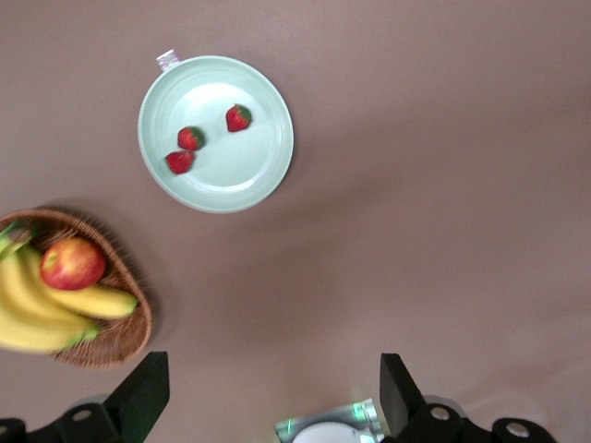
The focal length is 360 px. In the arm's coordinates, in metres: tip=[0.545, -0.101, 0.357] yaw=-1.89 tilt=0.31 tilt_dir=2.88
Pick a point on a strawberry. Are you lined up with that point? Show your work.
Strawberry: pixel (238, 117)
Where the gripper would land: (285, 172)
Offset right in the image ≈ -0.055 m
Offset up in the image ≈ 0.073 m
Image right, in the arm's axes = (cos(yaw), sin(yaw)) = (cos(-1.89), sin(-1.89)) = (-0.314, -0.949)
Image up, in the arm's axes = (-sin(yaw), cos(yaw)) = (0.949, -0.314)
Move = offset right × image right + offset up × image up = -0.055 × (-0.314, -0.949) + 0.073 × (0.949, -0.314) = (0.087, 0.029) m
New position = tip + move = (0.545, -0.101) + (0.087, 0.029) = (0.632, -0.072) m
Distance to move = √(0.087² + 0.029²) = 0.092 m
Lined up (within 0.02 m)? 0.092 ≥ 0.02, so no
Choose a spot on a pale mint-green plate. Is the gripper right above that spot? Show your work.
Pale mint-green plate: pixel (238, 166)
Where the gripper would land: (285, 172)
Offset right in the image ≈ -0.064 m
Offset up in the image ≈ 0.005 m
Image right, in the arm's axes = (cos(yaw), sin(yaw)) = (cos(-1.89), sin(-1.89)) = (-0.314, -0.949)
Image up, in the arm's axes = (-sin(yaw), cos(yaw)) = (0.949, -0.314)
Move = offset right × image right + offset up × image up = -0.064 × (-0.314, -0.949) + 0.005 × (0.949, -0.314) = (0.025, 0.059) m
New position = tip + move = (0.545, -0.101) + (0.025, 0.059) = (0.570, -0.042) m
Distance to move = √(0.025² + 0.059²) = 0.064 m
Lined up (within 0.02 m)? 0.064 ≥ 0.02, so no
